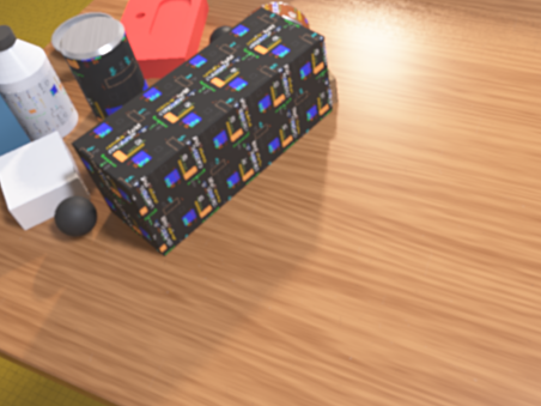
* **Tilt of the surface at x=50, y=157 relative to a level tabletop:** 0 degrees
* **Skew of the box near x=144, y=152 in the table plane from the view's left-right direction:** 45 degrees
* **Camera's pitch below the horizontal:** 51 degrees
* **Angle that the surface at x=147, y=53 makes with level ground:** 2 degrees
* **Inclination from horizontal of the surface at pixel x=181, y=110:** 0 degrees
